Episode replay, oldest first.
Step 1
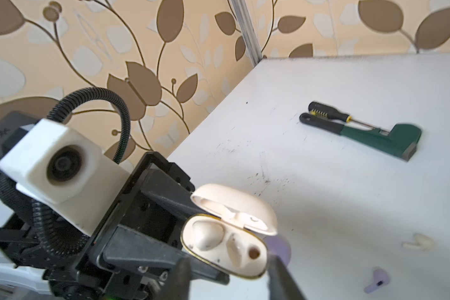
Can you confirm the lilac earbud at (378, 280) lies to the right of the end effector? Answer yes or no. yes
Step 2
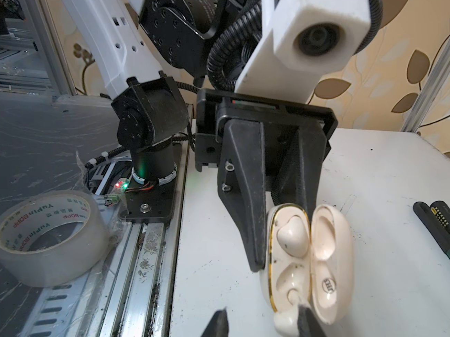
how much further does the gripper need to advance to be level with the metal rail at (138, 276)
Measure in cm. The gripper's remaining advance to be level with the metal rail at (138, 276) is 14.2 cm.
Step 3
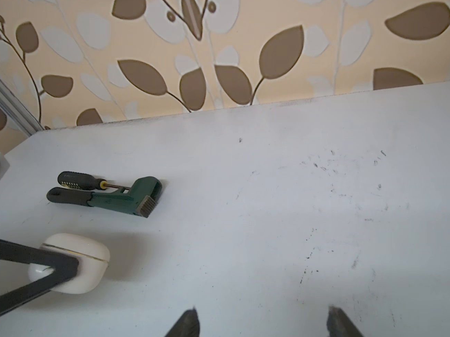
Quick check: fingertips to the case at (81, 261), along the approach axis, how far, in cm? The approach depth from the fingertips to the case at (81, 261) is about 10.2 cm.
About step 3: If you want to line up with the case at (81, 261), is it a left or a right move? To line up with the case at (81, 261), the gripper must shift left.
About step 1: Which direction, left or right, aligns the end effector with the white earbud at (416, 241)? To grasp the white earbud at (416, 241), the jaws have to slide right.
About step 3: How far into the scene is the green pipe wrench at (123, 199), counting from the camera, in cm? The camera's distance to the green pipe wrench at (123, 199) comes out to 34.9 cm.
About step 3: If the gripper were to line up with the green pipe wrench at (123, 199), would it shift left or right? To center on the green pipe wrench at (123, 199), the arm must translate left.
